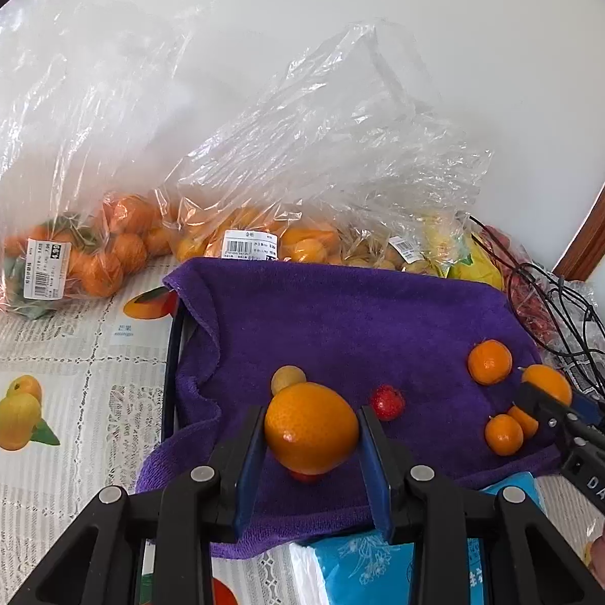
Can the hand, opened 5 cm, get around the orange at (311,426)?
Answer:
Yes.
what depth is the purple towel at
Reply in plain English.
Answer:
27.8 cm from the camera.
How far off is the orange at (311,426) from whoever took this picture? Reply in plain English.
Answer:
Looks like 10.0 cm.
